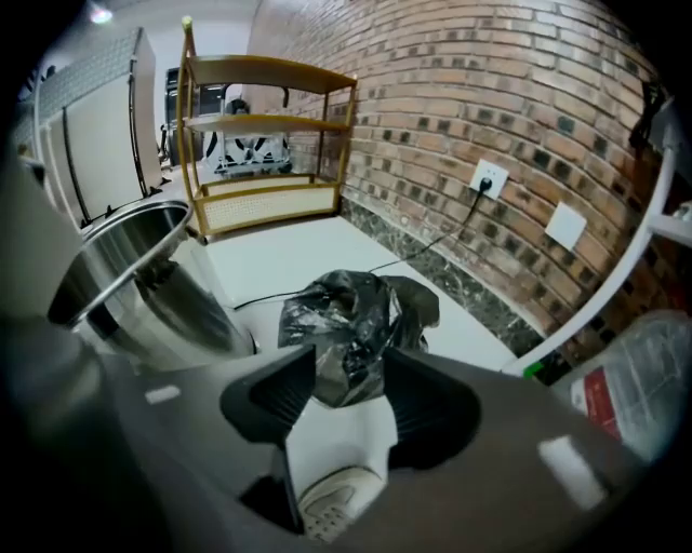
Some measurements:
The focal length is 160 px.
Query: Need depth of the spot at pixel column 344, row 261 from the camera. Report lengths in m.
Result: roughly 0.592 m
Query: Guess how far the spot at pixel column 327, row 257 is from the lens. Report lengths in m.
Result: roughly 0.594 m
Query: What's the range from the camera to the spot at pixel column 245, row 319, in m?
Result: roughly 0.357 m
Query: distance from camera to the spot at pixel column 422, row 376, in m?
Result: roughly 0.074 m
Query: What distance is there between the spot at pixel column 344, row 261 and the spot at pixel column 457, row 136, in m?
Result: roughly 0.554 m
